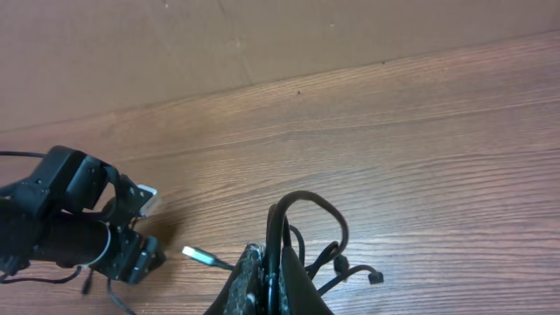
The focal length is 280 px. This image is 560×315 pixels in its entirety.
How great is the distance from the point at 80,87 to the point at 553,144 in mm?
953

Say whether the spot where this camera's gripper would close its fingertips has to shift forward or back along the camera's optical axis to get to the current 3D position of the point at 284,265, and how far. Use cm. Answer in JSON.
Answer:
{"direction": "back", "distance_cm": 1.8}

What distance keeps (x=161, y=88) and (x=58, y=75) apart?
0.229m

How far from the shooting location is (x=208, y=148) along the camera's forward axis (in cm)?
60.5

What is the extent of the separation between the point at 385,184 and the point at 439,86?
0.242 metres

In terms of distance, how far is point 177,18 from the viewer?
1.764 ft

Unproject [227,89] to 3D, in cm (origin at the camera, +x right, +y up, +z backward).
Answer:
(-12.0, 16.1, -68.8)

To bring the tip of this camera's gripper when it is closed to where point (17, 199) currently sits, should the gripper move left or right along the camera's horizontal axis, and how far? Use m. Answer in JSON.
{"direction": "left", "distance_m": 0.269}

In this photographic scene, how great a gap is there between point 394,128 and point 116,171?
18.12 inches

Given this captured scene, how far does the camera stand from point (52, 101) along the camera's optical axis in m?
0.721

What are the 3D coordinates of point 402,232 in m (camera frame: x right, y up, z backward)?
(0.191, -0.116, -0.430)

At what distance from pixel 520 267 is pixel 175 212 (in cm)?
54.6

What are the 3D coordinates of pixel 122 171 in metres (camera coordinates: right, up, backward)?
(-0.344, -0.033, -0.629)

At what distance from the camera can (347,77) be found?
2.032 ft

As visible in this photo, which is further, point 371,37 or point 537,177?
point 371,37

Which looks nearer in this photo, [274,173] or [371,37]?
[274,173]

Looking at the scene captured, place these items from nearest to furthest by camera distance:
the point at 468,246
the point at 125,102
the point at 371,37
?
the point at 468,246 < the point at 371,37 < the point at 125,102

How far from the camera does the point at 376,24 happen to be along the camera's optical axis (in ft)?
1.804

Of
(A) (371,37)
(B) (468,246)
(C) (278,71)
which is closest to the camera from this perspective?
(B) (468,246)

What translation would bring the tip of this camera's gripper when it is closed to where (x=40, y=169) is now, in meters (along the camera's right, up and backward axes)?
(-0.266, 0.020, -0.221)

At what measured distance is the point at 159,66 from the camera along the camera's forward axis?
2.064ft

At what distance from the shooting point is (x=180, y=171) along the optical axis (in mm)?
590

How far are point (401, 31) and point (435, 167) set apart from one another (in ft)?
0.929

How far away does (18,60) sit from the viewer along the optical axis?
0.616 m

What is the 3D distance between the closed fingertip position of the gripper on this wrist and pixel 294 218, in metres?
0.393

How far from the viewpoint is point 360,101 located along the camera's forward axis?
22.78 inches

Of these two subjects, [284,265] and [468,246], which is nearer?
[284,265]
